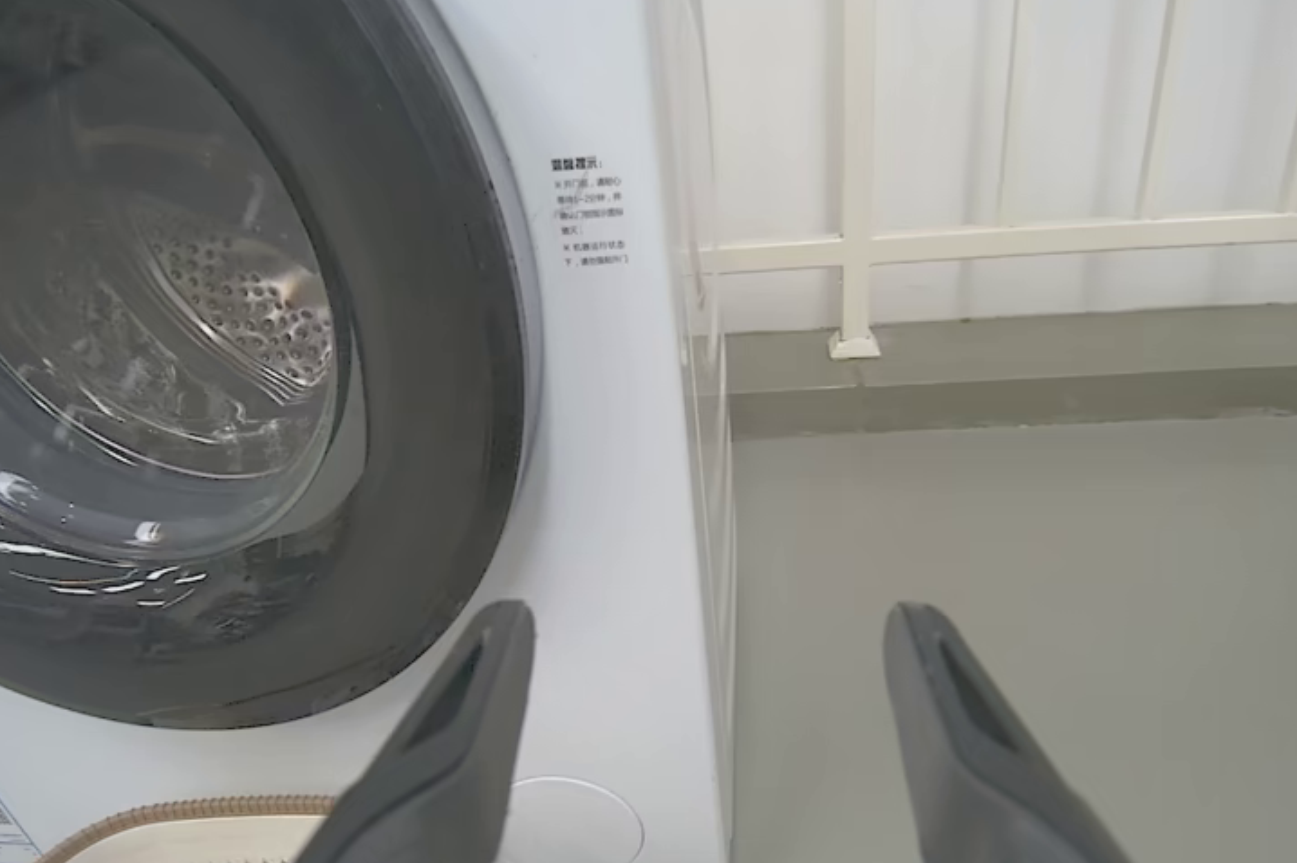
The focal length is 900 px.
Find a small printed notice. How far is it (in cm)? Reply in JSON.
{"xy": [587, 190], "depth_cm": 37.9}
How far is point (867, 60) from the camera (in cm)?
110.1
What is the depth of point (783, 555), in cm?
97.8
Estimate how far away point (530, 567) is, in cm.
48.0
